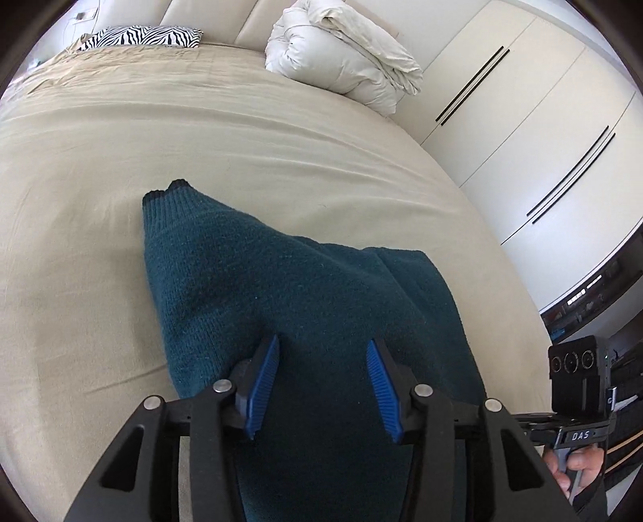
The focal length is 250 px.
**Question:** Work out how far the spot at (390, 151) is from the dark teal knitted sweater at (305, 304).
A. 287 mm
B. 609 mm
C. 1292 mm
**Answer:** B. 609 mm

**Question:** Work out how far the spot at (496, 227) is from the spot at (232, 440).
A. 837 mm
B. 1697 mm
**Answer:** B. 1697 mm

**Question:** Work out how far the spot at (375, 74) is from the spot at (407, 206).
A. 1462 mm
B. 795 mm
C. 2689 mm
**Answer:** B. 795 mm

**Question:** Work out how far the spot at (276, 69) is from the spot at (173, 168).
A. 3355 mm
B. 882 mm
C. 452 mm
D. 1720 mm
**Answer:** B. 882 mm

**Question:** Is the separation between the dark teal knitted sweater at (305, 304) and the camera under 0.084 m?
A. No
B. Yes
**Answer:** A. No

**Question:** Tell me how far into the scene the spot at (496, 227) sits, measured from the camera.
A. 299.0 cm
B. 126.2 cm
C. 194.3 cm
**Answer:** B. 126.2 cm

